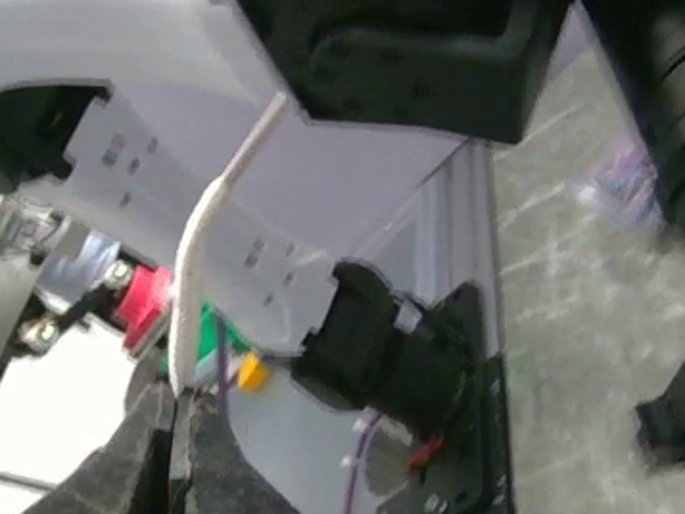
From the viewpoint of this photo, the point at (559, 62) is 28.7 in away.
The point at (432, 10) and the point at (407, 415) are 16.3 in apart.
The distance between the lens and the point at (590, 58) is 27.7 in.
